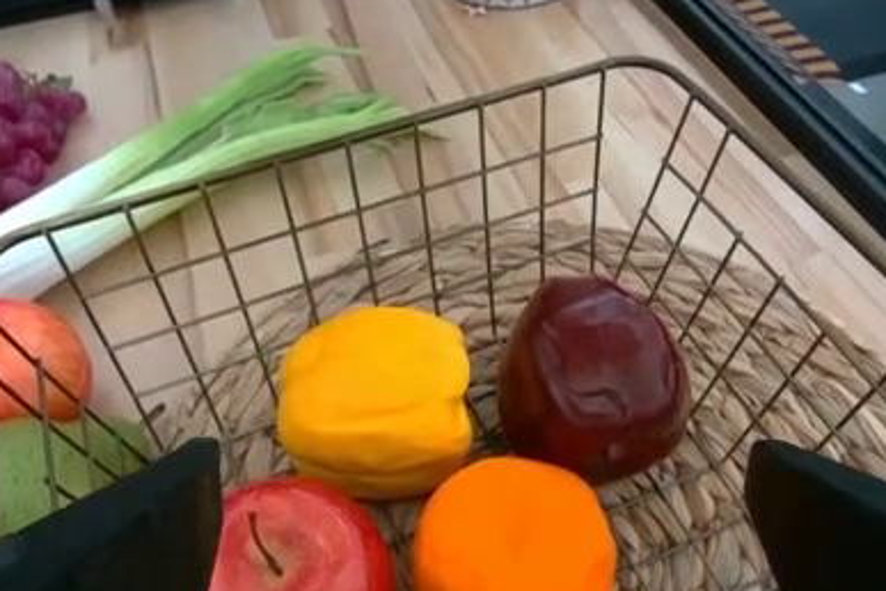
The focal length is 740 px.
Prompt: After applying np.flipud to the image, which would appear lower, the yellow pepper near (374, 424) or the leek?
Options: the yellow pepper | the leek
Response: the leek

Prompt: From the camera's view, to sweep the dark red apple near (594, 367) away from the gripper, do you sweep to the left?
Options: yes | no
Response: no

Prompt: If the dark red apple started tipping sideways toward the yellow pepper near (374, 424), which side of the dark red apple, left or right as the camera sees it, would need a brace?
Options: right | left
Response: left

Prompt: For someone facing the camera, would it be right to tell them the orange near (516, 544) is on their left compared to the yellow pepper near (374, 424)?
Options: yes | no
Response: yes

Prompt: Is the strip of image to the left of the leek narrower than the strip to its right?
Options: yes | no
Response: yes

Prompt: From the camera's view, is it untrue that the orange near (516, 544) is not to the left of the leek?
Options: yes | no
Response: no

